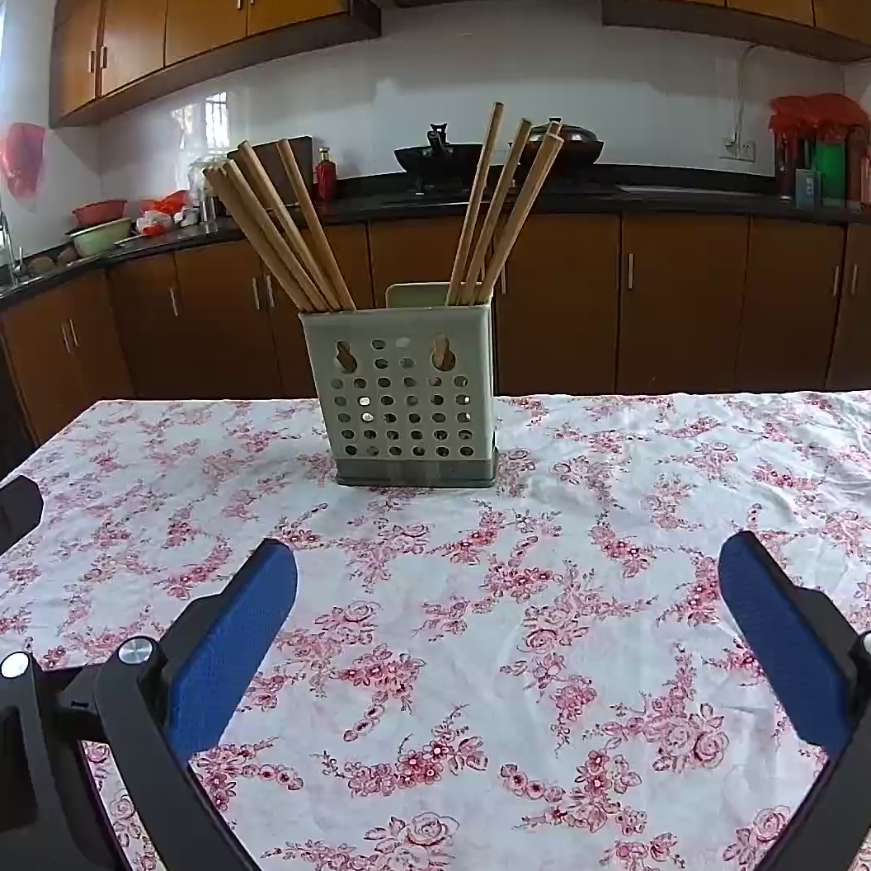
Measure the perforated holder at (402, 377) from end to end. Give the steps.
Real size: about 15.0 cm
Endpoints: (395, 286), (403, 485)
Size in the image = sqrt((403 - 395)^2 + (485 - 286)^2) = 199 px
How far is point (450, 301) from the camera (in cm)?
31.4
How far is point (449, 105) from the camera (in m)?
1.722
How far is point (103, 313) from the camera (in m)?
1.455
